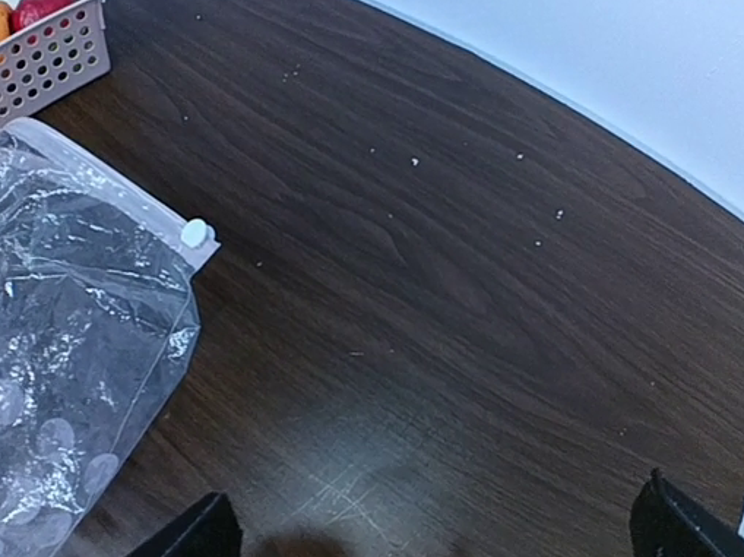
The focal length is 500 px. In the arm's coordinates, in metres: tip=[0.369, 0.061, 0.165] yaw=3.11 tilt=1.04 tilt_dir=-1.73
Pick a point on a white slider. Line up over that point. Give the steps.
White slider: at (198, 234)
Where the gripper would land: (372, 541)
Error right in the image ≈ -0.097 m
Error up in the image ≈ 0.128 m
Image right, in the arm's axes = (cos(yaw), sin(yaw)) = (cos(3.11), sin(3.11)) = (-1.000, 0.032)
Image up, in the arm's axes = (-sin(yaw), cos(yaw)) = (-0.032, -1.000)
Move = error right * image right + error up * image up = -0.097 * (-1.000, 0.032) + 0.128 * (-0.032, -1.000) = (0.093, -0.131) m
Goal = tip + move = (0.369, 0.061) + (0.093, -0.131) = (0.462, -0.070) m
Length of the move = sqrt(0.093^2 + (-0.131)^2) = 0.161 m
Lined up before moving (within 0.02 m)? 0.161 >= 0.02, so no
